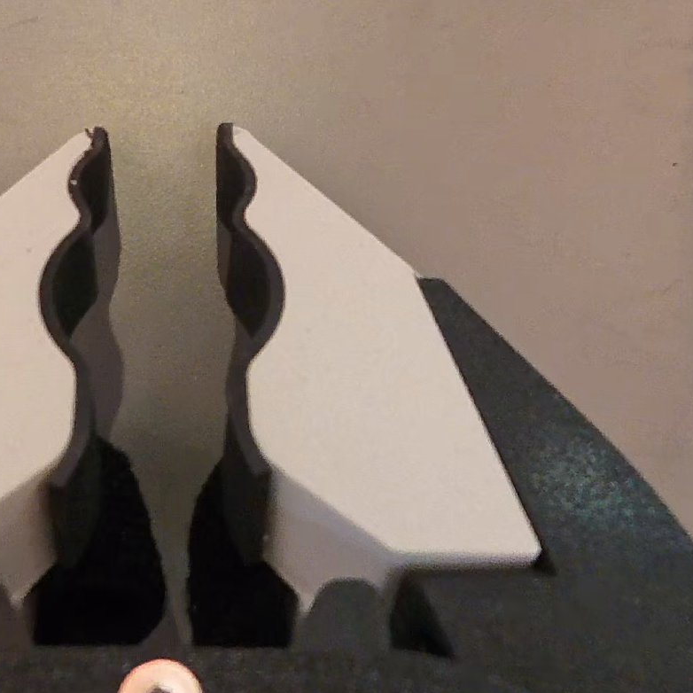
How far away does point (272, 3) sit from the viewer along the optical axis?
15.2 cm

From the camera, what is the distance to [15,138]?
5.38 inches

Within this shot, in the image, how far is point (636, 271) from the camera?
165mm

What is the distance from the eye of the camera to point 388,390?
0.280 feet

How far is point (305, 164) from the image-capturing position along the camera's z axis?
151 mm

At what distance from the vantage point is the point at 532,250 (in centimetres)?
16.0

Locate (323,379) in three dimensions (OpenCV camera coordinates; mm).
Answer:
(-3, 3, 85)

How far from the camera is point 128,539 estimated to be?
0.138 metres

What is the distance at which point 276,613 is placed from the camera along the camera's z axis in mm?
143

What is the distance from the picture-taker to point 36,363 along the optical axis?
3.08 inches
